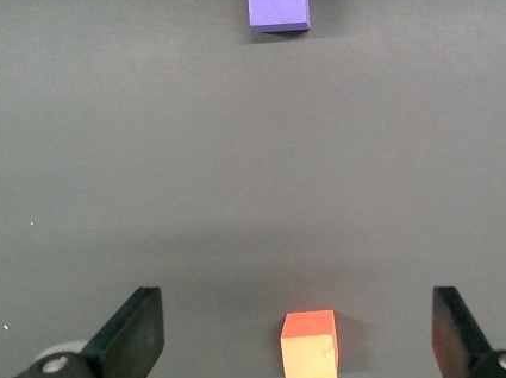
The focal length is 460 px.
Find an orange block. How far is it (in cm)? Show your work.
Location: (308, 334)
Opposite edges: (282, 351), (337, 347)
Apparent size = √((337 - 282)² + (351 - 347)²) = 55 px
Real size ≈ 6.3 cm
Depth = focal length · real size / apparent size = 460 · 6.3 / 55 = 52.7 cm
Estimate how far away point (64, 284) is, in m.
0.601
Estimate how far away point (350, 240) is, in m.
0.573
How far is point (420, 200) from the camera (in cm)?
56.2
